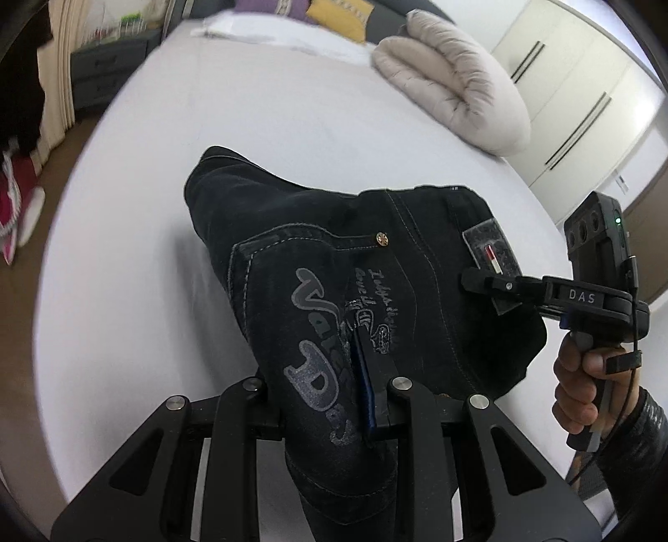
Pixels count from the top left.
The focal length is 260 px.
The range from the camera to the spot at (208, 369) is 14 centimeters.
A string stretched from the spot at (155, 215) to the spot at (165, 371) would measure 12 centimeters.
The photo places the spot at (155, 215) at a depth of 17 centimeters.
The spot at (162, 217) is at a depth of 17 centimeters.
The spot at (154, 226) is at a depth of 16 centimeters.
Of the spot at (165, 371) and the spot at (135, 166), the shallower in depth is the spot at (165, 371).
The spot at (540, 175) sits 181 centimeters from the camera.
